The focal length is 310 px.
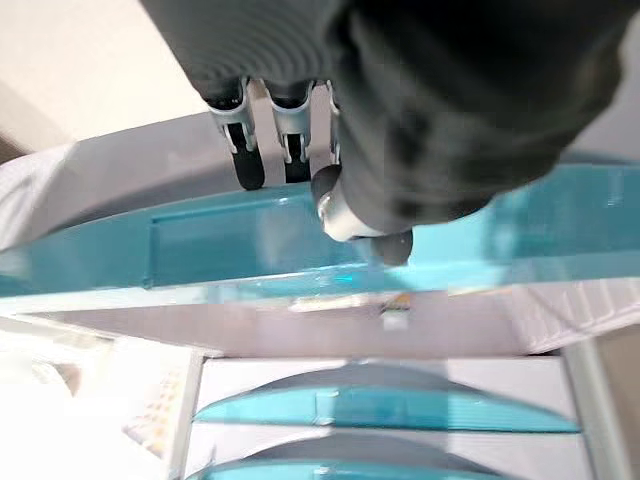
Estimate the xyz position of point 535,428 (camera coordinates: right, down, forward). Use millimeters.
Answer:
(218, 164, 303)

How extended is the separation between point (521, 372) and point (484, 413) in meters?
0.061

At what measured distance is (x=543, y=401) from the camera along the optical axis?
31.2 cm

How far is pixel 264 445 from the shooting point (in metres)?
0.366

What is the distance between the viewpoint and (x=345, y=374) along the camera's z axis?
0.378 meters

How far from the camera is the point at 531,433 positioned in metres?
0.302

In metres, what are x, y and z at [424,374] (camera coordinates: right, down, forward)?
(0.126, 0.129, 0.354)

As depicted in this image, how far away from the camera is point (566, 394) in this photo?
0.309 metres

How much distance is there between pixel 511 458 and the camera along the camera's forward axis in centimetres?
29.7

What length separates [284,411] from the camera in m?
0.377

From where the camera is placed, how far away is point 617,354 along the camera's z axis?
0.313 m

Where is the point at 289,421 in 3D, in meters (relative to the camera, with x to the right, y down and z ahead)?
(-0.032, 0.192, 0.370)

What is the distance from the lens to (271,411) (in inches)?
15.03
